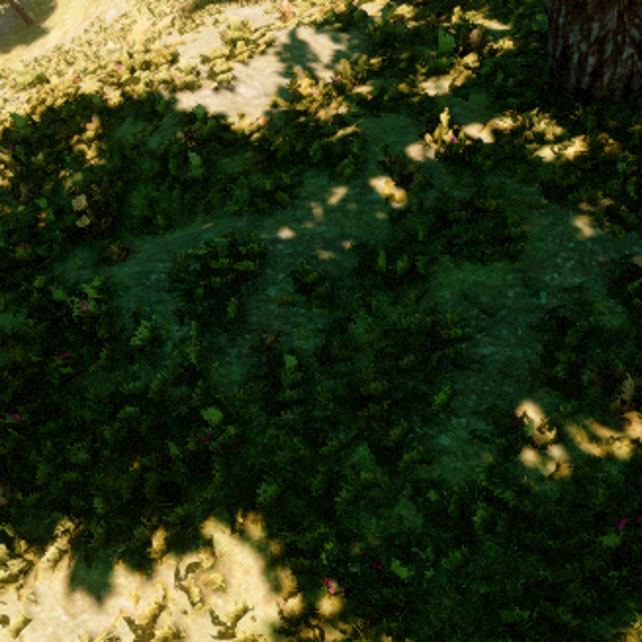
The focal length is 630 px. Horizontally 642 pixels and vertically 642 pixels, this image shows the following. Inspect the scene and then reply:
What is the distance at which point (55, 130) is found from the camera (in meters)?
10.6

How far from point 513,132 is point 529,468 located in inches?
205

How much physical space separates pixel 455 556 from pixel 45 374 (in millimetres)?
4928

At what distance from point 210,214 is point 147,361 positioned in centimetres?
272

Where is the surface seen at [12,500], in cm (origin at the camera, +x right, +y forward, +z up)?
(-340, 635, -197)

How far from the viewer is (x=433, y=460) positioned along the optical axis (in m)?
6.11

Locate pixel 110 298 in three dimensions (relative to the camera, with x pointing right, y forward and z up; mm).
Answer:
(-2569, 7306, 268)

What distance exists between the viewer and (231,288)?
24.7 feet

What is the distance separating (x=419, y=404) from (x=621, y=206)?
142 inches

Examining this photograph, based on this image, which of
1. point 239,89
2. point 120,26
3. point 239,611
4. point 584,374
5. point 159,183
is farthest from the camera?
point 120,26

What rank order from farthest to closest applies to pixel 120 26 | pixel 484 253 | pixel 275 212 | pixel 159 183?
pixel 120 26 → pixel 159 183 → pixel 275 212 → pixel 484 253

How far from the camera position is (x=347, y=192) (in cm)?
877

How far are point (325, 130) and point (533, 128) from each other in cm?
280

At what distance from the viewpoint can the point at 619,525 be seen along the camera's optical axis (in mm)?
5563

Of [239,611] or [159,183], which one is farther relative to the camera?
[159,183]

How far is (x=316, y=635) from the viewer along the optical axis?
555 cm

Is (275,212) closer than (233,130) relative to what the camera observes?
Yes

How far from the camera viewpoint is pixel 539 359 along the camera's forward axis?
710 centimetres

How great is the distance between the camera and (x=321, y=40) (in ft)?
40.2

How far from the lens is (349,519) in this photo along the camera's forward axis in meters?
5.89

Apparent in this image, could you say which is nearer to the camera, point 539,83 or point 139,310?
point 139,310

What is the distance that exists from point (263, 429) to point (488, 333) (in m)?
2.71

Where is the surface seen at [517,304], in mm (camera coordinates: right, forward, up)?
(2111, 7406, 156)
